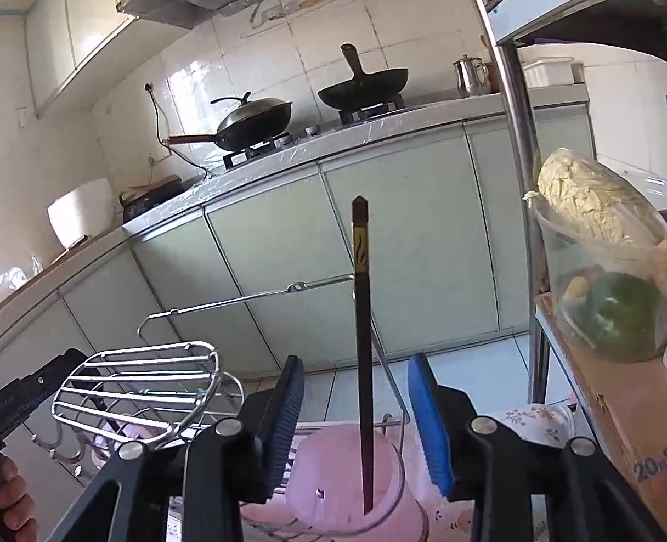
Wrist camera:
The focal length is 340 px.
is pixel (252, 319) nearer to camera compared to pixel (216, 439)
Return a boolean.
False
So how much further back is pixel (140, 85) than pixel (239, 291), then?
260 millimeters.
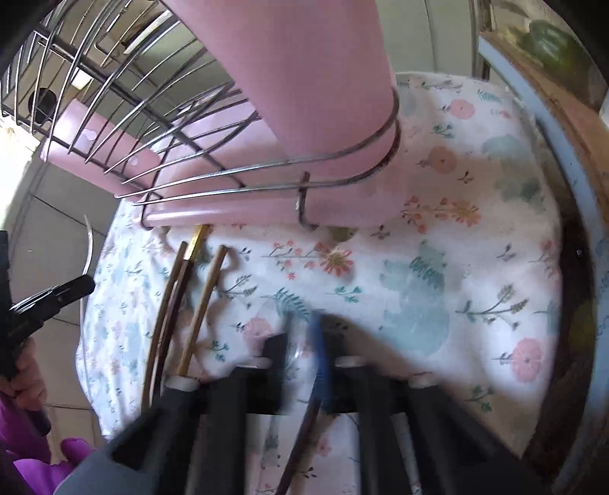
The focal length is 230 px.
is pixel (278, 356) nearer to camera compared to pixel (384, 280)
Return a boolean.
True
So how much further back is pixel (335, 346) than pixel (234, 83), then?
26 millimeters.
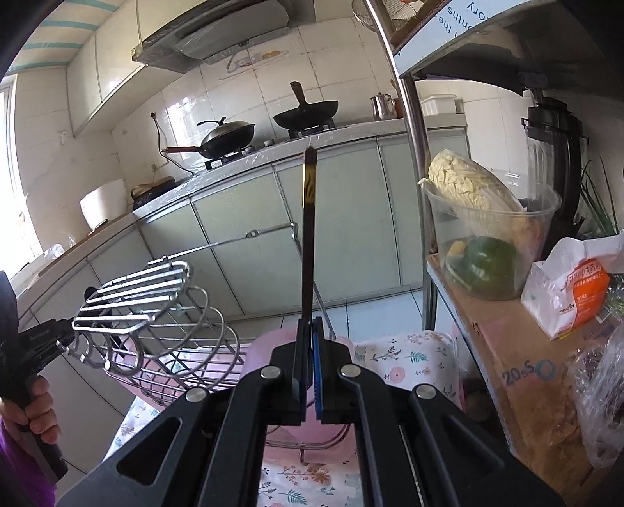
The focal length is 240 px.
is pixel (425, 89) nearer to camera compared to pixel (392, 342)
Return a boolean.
False
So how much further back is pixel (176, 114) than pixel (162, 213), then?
231 millimeters.
